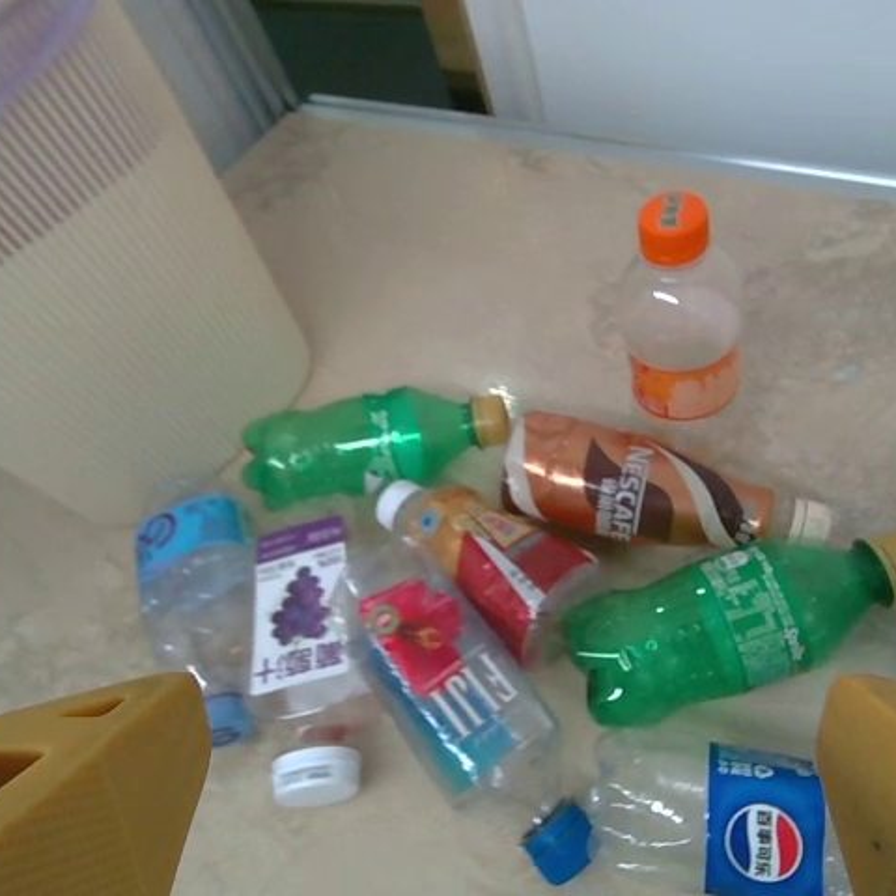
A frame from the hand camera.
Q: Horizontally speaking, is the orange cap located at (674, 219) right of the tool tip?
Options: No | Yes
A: Yes
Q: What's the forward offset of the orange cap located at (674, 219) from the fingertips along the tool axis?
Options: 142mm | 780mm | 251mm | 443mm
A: 251mm
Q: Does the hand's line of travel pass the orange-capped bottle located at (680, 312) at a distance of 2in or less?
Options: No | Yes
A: No
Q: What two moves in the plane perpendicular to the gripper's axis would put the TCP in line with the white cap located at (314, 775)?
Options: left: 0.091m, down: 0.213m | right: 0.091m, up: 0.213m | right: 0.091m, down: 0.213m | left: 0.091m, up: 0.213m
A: left: 0.091m, down: 0.213m
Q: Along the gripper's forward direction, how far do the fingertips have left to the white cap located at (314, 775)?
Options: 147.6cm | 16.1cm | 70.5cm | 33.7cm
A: 16.1cm
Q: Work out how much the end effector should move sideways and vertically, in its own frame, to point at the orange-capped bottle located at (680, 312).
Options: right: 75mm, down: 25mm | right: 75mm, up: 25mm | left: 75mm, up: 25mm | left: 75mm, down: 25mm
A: right: 75mm, down: 25mm
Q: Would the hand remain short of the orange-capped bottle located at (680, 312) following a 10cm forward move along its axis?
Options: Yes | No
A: Yes
